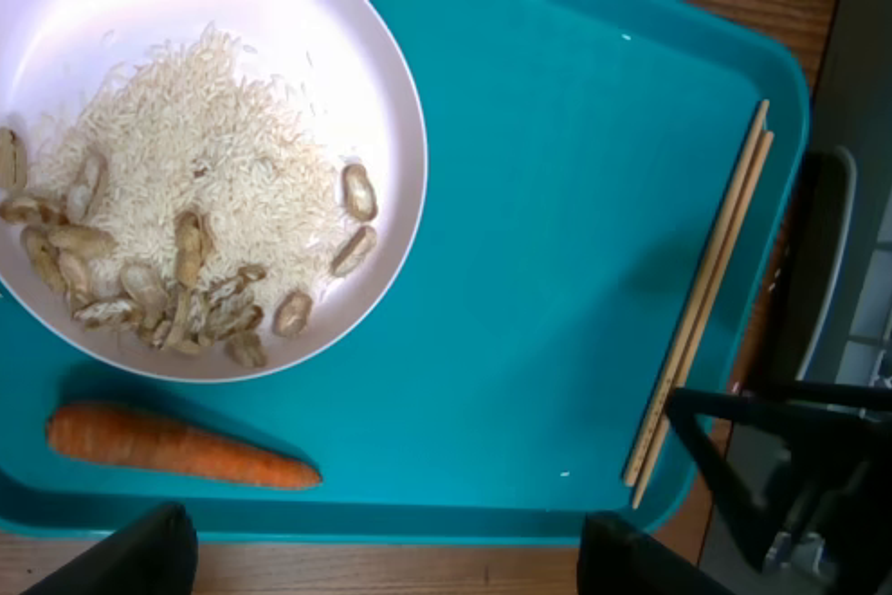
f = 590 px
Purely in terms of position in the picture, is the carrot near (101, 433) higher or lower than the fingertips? Higher.
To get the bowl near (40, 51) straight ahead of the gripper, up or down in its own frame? Up.
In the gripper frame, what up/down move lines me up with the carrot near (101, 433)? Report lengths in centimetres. 7.7 centimetres down.
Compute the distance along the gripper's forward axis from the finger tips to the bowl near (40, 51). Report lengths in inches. 6.9 inches.
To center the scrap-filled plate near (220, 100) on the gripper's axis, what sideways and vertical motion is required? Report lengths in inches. 2.8 inches left; 2.0 inches up.
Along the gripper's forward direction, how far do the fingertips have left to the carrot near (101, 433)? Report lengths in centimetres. 13.0 centimetres.
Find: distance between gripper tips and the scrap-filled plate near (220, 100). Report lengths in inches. 8.2 inches.
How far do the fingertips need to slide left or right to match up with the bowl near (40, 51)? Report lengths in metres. 0.133 metres left.
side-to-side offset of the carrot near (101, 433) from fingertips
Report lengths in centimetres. 12.1 centimetres left.
